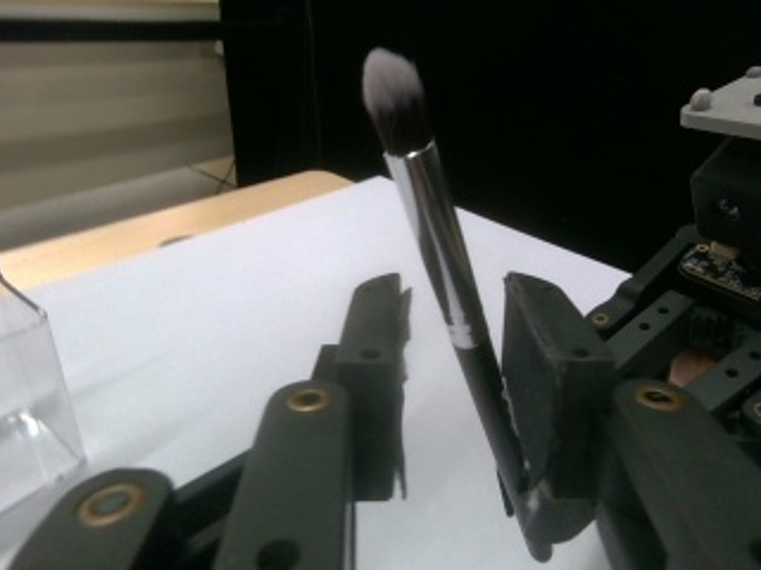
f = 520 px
The range from the camera to the thin dark brush is 69 mm.
The longest side of the thin dark brush is approximately 14 mm.
